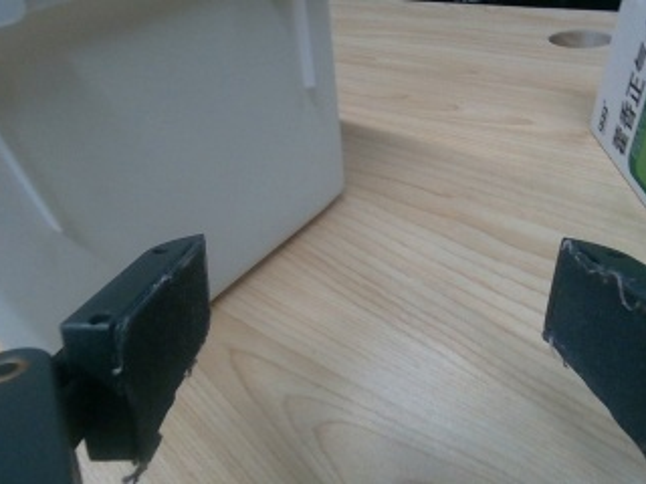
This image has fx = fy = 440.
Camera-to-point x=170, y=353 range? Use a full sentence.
The camera is separated from point x=170, y=353 by 0.080 meters.
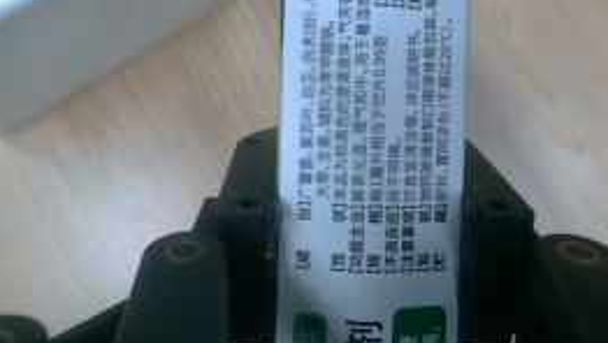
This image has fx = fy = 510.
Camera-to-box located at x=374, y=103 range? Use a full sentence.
The camera is separated from the box located at x=374, y=103 by 0.080 meters.
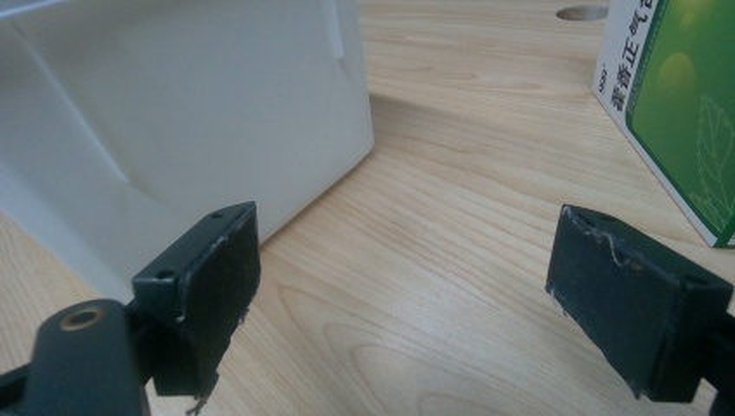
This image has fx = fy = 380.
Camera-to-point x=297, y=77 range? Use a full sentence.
The camera is separated from point x=297, y=77 by 0.159 meters.
